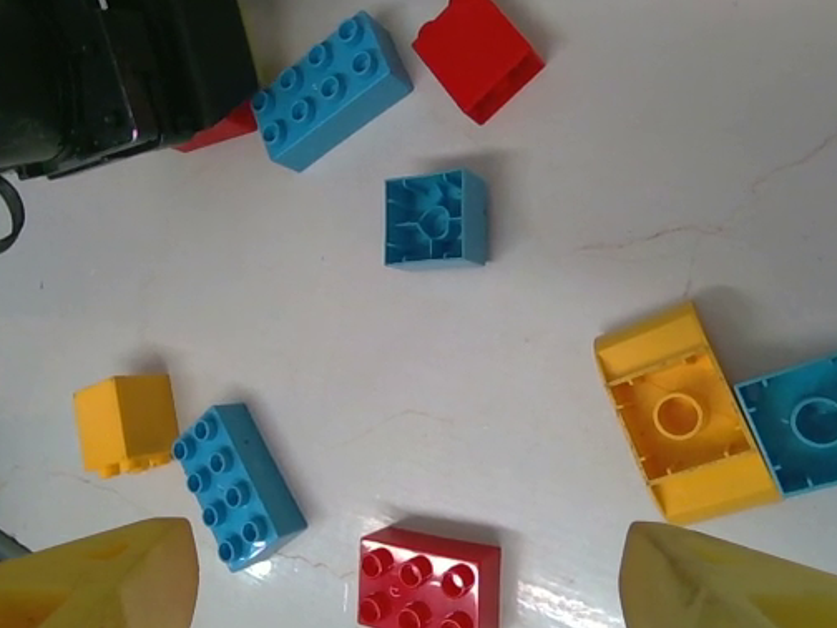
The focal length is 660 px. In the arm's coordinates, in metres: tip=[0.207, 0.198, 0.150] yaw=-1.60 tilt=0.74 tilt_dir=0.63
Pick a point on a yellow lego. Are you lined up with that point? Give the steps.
Yellow lego: at (699, 461)
Going straight down, the gripper lands at: (614, 455)
Gap right in the picture: about 0.028 m
Gap up in the picture: about 0.003 m
Picture right, in the arm's axes = (cos(yaw), sin(yaw)) = (cos(-1.60), sin(-1.60)) = (-0.029, -1.000)
Picture up, in the arm's axes = (-sin(yaw), cos(yaw)) = (1.000, -0.029)
Move = gap right * picture right + gap up * picture up = 0.028 * (-0.029, -1.000) + 0.003 * (1.000, -0.029) = (0.002, -0.028) m
Goal = tip + move = (0.207, 0.198) + (0.002, -0.028) = (0.209, 0.170) m
Length of the move = sqrt(0.002^2 + (-0.028)^2) = 0.028 m
Lined up (within 0.02 m)? 0.028 >= 0.02, so no
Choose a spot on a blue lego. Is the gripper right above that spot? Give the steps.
Blue lego: at (349, 78)
Going straight down, the gripper lands at: (614, 455)
Gap right in the picture: about -0.092 m
Gap up in the picture: about 0.141 m
Picture right, in the arm's axes = (cos(yaw), sin(yaw)) = (cos(-1.60), sin(-1.60)) = (-0.029, -1.000)
Picture up, in the arm's axes = (-sin(yaw), cos(yaw)) = (1.000, -0.029)
Move = gap right * picture right + gap up * picture up = -0.092 * (-0.029, -1.000) + 0.141 * (1.000, -0.029) = (0.144, 0.088) m
Goal = tip + move = (0.207, 0.198) + (0.144, 0.088) = (0.351, 0.286) m
Length of the move = sqrt(0.144^2 + 0.088^2) = 0.169 m
Lined up (within 0.02 m)? 0.169 >= 0.02, so no
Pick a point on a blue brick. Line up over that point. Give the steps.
Blue brick: at (826, 426)
Going straight down, the gripper lands at: (614, 455)
Gap right in the picture: about 0.059 m
Gap up in the picture: about 0.013 m
Picture right, in the arm's axes = (cos(yaw), sin(yaw)) = (cos(-1.60), sin(-1.60)) = (-0.029, -1.000)
Picture up, in the arm's axes = (-sin(yaw), cos(yaw)) = (1.000, -0.029)
Move = gap right * picture right + gap up * picture up = 0.059 * (-0.029, -1.000) + 0.013 * (1.000, -0.029) = (0.011, -0.059) m
Goal = tip + move = (0.207, 0.198) + (0.011, -0.059) = (0.218, 0.139) m
Length of the move = sqrt(0.011^2 + (-0.059)^2) = 0.060 m
Lined up before the move (within 0.02 m)? 0.060 >= 0.02, so no
